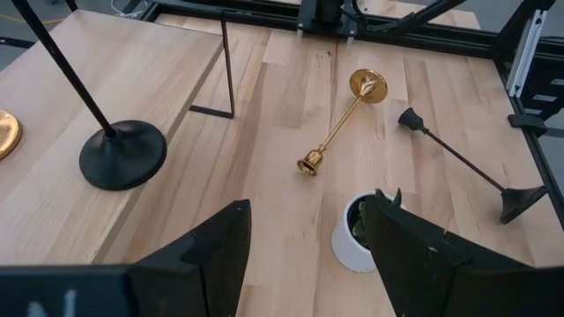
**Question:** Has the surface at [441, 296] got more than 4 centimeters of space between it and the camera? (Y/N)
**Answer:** Y

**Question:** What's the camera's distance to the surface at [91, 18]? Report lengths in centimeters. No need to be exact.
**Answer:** 35 centimeters

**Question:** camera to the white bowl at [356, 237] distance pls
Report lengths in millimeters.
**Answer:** 301 millimeters

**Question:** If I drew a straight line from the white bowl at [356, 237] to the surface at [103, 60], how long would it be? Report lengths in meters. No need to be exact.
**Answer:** 0.33 meters

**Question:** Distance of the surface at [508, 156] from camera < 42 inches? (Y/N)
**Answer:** Y

